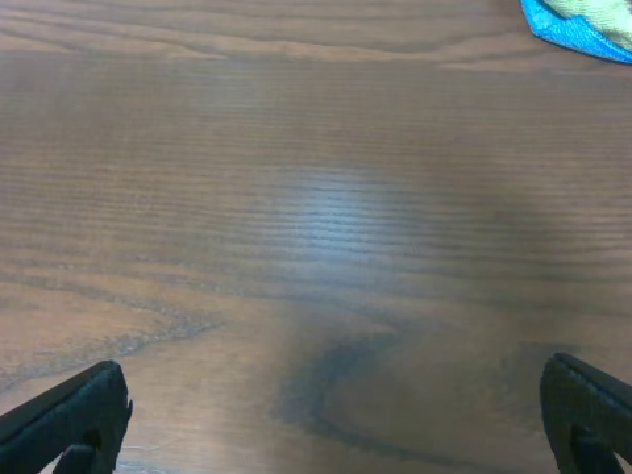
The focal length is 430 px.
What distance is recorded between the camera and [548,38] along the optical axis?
287 mm

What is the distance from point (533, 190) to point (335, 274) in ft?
0.394

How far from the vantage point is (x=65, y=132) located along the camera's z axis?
25.5cm

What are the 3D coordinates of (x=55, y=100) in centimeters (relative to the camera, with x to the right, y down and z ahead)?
(-16.3, -8.5, 26.8)

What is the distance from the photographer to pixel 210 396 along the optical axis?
0.181 metres

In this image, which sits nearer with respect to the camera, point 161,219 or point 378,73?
point 161,219

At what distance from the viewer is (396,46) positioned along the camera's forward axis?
0.946 feet

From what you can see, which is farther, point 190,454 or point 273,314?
point 273,314

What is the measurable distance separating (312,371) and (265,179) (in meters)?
0.107

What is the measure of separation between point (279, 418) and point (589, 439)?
0.127 meters

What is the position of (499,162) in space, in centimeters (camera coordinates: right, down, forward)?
(10.4, -4.2, 23.9)

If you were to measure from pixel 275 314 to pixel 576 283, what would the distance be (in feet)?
0.475

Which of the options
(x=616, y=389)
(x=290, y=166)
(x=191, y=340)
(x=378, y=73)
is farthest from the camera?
(x=378, y=73)

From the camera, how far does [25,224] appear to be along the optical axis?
225mm

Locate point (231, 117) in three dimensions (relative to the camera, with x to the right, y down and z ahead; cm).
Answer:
(-5.1, -7.2, 25.8)

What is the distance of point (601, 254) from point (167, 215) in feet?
0.730

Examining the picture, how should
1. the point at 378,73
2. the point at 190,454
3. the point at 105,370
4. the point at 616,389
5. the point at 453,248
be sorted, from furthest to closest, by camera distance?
the point at 378,73 → the point at 453,248 → the point at 190,454 → the point at 105,370 → the point at 616,389

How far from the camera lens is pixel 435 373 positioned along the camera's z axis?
0.604 ft

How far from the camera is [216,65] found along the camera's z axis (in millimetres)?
282

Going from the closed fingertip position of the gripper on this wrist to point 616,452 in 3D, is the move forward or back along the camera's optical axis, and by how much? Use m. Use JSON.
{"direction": "back", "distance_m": 0.031}

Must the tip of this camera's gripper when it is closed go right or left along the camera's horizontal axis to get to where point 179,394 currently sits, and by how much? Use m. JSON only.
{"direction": "left", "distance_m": 0.059}

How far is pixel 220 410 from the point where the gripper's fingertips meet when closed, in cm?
10.1

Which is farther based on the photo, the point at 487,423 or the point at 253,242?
the point at 253,242

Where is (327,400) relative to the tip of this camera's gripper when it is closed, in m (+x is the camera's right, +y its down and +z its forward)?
(0.003, 0.034, 0.085)

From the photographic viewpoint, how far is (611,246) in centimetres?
21.2

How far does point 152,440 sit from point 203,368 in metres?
0.034

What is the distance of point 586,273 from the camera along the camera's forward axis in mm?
205
